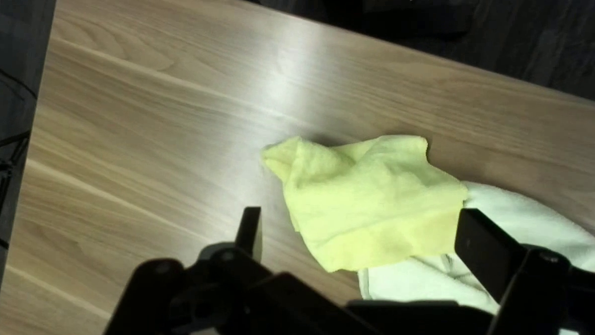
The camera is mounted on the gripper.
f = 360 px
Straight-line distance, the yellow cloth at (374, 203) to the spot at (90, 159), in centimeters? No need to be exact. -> Best guess: 38 centimeters.
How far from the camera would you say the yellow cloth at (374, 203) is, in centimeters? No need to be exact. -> I'd estimate 32 centimeters.
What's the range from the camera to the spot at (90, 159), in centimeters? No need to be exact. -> 48 centimeters from the camera.
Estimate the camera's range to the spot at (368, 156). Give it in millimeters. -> About 347 millimeters from the camera.
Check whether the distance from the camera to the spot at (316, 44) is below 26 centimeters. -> no
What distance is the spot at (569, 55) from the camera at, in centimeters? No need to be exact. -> Around 97 centimeters.
